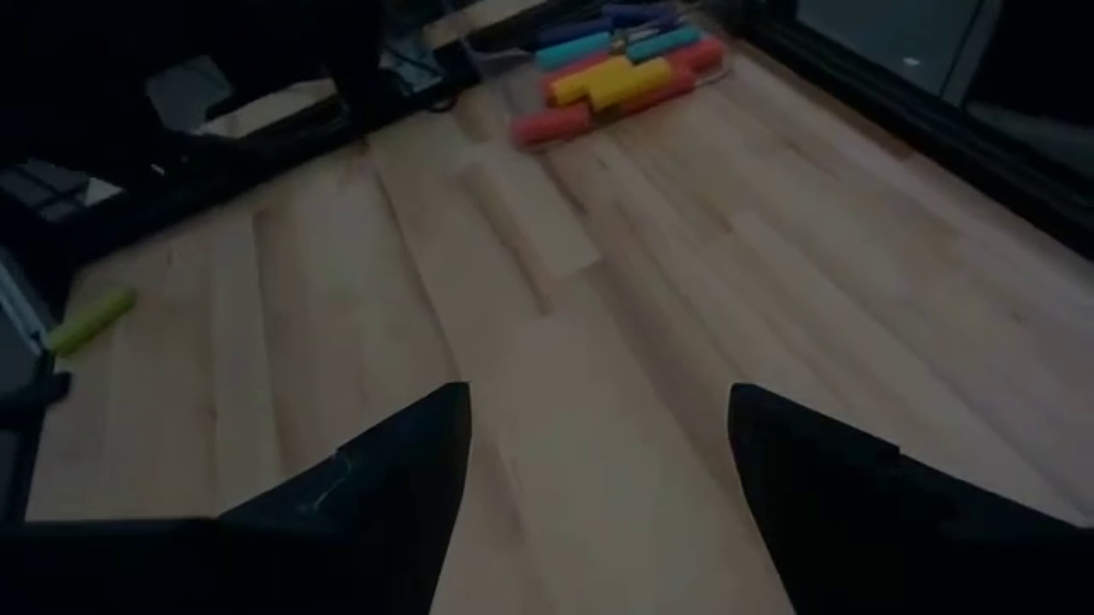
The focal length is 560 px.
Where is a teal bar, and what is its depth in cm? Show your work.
Location: (564, 53)
Endpoints: (539, 63), (608, 39)
Apparent span = sqrt((608 - 539)**2 + (63 - 39)**2) = 73 px
Actual span ~ 7.3 cm
Distance from the camera = focal length * actual span / apparent span = 560 * 7.3 / 73 = 56.0 cm
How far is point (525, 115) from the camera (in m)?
0.536
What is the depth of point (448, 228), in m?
0.490
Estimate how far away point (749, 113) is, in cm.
49.3
